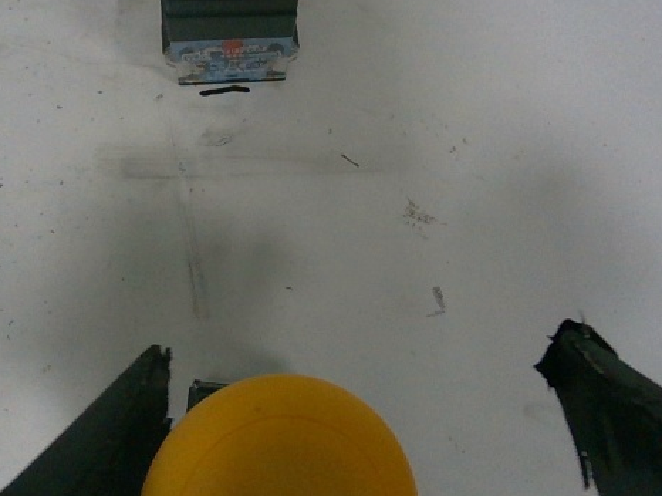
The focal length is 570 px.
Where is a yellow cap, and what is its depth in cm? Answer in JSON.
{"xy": [281, 466], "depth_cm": 7.3}
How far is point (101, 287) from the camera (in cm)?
15.1
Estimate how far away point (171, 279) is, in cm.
15.4
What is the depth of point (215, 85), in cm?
16.8
